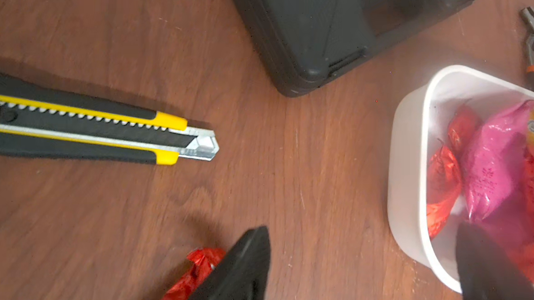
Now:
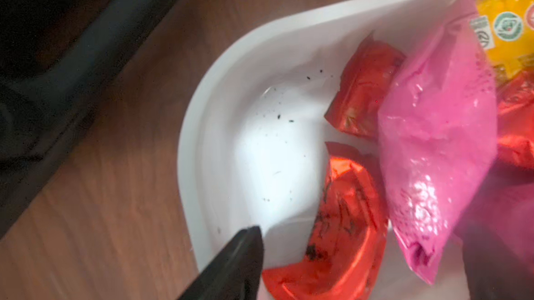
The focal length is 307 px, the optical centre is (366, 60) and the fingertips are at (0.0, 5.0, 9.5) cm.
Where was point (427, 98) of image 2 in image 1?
[503, 132]
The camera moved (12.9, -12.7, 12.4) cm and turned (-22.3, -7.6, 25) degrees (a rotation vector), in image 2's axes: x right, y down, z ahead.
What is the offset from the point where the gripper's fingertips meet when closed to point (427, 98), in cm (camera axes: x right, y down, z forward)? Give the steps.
Same point in image 1: (503, 132)
Lens distortion: small
Corrected for the turn = (503, 132) rotated by (22.3, 7.6, -25) degrees = (551, -66)
Shift in y = -66 − 98 = -164 px
Pixels from centre = -66 − 60 = -126 px
Depth = (focal length × move down − pixels from centre × move ahead) / shift = (307 × (-12.7) − (-126) × 12.4) / (-164) = (-3898.9 − (-1562.4)) / (-164) = -2336.5 / (-164) = 14.2 cm
Right of the camera ≈ 2.8 cm
Down from the camera ≈ 1.6 cm
From the fingertips = (right, down, depth) − fingertips = (2.8, 1.6, 14.2) − (0.0, 5.0, 9.5) = (2.8, -3.4, 4.7) cm
Between the fingers? no
